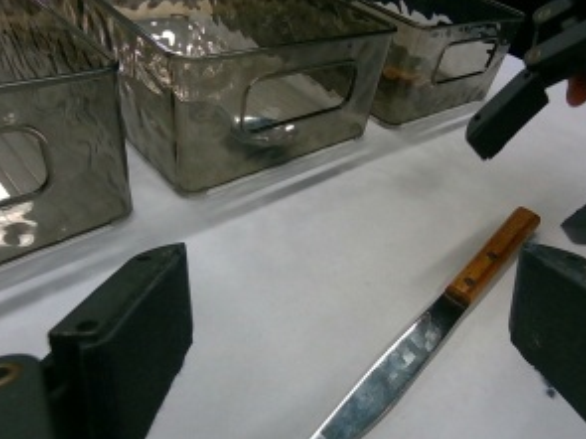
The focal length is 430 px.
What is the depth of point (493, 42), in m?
0.35
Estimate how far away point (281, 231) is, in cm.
22.6
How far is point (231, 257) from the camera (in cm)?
20.6
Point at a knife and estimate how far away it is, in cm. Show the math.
Location: (380, 388)
Endpoints: (405, 331), (432, 354)
Size in the image = √((432 - 405)² + (354 - 331)²) = 35 px
Physical size ≈ 1.5 cm
Depth = focal length · physical size / size in the image = 430 · 1.5 / 35 = 18.4 cm
